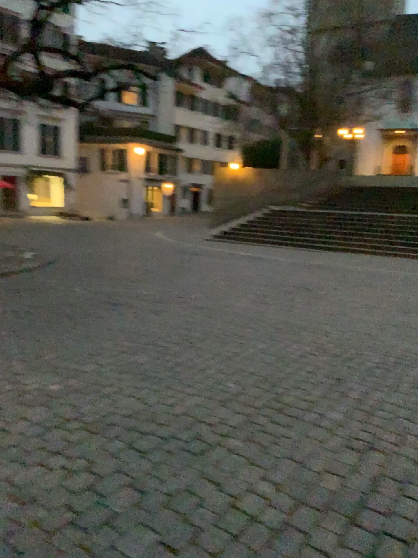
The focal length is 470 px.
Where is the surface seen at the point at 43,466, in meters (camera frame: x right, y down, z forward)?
(-0.84, 0.99, 2.37)

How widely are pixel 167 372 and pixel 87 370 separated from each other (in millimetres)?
651

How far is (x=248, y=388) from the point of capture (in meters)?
3.55

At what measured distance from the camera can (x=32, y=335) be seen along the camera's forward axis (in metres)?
4.63

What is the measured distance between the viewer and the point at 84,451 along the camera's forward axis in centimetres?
252

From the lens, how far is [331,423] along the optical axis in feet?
9.82

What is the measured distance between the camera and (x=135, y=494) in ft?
7.12

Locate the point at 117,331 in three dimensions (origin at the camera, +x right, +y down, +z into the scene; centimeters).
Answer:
(-96, 62, 493)

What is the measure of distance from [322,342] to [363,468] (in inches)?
93.8

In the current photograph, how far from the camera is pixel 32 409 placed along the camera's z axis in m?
3.01

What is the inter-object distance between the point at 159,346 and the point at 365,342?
2.14 meters

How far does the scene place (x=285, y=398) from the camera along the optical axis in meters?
3.36

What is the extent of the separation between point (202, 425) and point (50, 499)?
1044 millimetres

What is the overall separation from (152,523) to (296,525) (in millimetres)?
620

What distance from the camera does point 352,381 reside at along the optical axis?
375 cm

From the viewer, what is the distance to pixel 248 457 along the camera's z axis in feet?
8.32

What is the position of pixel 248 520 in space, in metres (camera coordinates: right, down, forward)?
(0.17, 1.08, 2.03)
